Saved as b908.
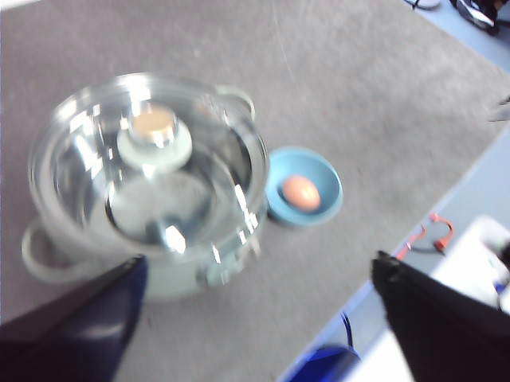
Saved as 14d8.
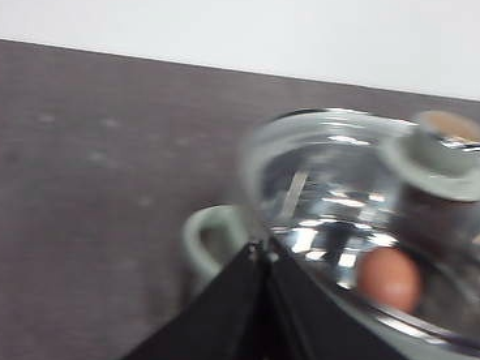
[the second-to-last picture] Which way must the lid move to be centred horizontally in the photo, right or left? right
